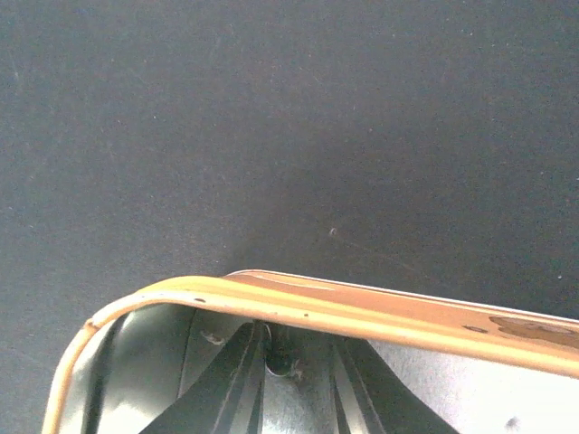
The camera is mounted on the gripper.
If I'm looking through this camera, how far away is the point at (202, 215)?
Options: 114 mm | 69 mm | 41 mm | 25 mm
114 mm
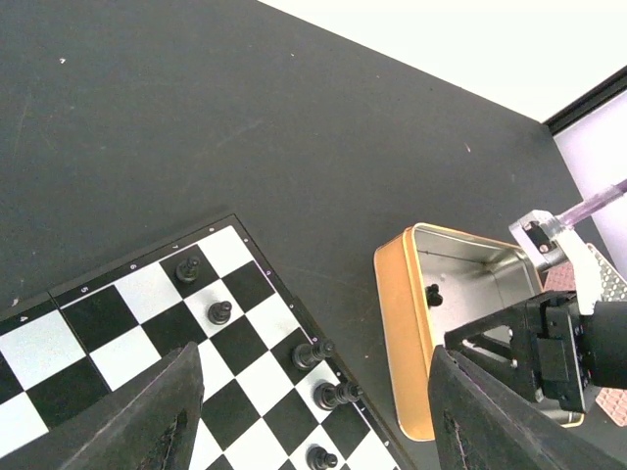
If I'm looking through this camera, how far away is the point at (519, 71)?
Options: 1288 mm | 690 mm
690 mm
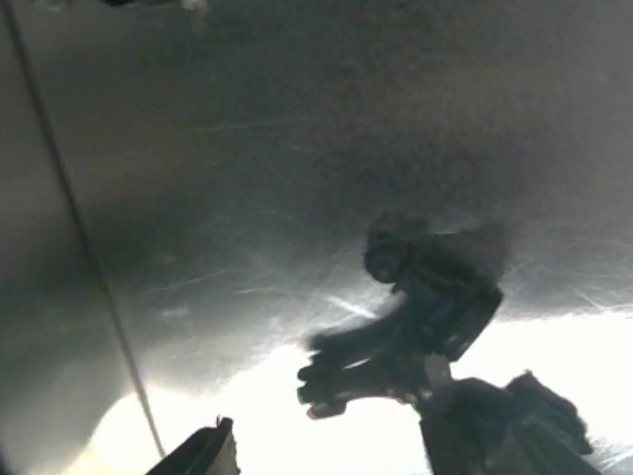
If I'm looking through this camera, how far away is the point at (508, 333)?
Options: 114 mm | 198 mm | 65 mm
114 mm
